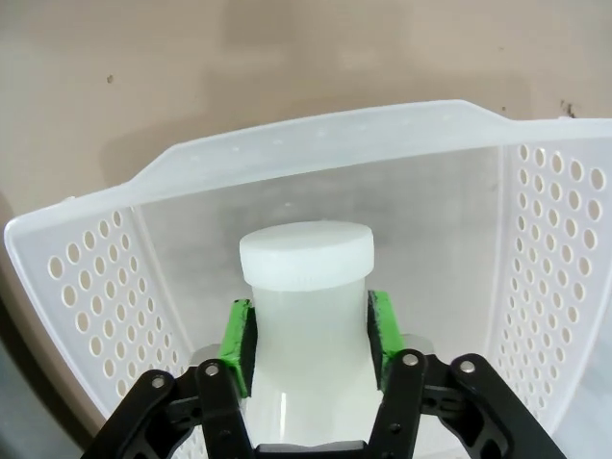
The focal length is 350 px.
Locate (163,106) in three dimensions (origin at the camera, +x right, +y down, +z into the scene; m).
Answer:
(-0.065, -0.057, 0.144)

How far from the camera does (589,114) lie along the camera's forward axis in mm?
145

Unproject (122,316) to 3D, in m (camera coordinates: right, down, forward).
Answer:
(-0.085, 0.039, 0.142)

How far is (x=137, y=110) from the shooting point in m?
0.144

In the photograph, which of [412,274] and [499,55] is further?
[412,274]

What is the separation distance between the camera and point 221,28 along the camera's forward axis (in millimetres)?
133

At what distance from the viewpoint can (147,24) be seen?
0.424 feet

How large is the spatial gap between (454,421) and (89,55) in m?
0.214

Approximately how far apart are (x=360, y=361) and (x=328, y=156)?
9.0 centimetres

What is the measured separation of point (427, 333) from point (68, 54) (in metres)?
0.252

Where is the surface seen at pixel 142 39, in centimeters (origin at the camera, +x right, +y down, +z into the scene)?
(-7.5, -8.8, 13.2)

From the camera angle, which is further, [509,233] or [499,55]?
[509,233]

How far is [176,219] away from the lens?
16.3 centimetres

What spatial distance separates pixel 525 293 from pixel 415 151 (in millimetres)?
130

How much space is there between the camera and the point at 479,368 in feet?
0.295

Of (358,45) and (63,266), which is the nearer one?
(63,266)

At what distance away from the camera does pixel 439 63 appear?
0.139m

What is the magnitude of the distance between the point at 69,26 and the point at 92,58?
0.026m

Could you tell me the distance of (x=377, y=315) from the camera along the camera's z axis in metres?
0.126

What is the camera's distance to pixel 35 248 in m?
0.093

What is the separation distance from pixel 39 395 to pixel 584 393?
46.3 centimetres
